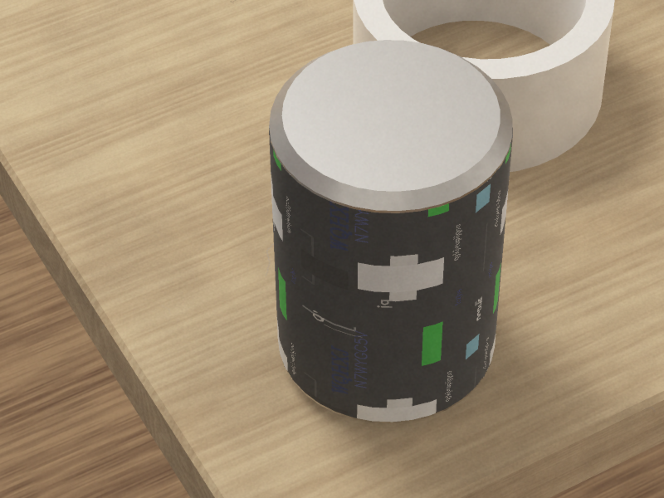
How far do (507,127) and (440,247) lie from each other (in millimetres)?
42

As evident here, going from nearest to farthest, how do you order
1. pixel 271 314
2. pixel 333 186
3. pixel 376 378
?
pixel 333 186
pixel 376 378
pixel 271 314

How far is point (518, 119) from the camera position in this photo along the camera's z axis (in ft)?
2.33

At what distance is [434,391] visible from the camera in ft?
2.10

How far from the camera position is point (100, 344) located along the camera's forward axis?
0.70 m

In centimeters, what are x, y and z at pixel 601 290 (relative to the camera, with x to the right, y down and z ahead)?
(9.5, 1.4, 69.0)

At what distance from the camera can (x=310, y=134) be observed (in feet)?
1.93

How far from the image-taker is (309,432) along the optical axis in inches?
25.56

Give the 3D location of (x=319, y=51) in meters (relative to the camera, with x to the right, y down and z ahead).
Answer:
(-0.005, -0.078, 0.775)

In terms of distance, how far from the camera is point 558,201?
2.360ft

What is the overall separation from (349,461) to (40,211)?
159 millimetres

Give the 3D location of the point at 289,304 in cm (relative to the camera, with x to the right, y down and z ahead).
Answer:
(-1.4, 1.8, 63.0)

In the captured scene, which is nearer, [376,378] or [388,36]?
[376,378]

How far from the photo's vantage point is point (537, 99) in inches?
27.77

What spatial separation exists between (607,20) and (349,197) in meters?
0.18

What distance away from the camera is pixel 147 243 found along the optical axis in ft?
2.32

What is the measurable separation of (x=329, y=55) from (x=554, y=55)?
0.400ft

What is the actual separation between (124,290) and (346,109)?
137 millimetres

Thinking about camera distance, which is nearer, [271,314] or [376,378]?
[376,378]

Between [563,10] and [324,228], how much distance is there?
0.21 metres

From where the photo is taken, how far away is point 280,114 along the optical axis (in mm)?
593

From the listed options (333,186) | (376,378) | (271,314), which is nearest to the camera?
(333,186)
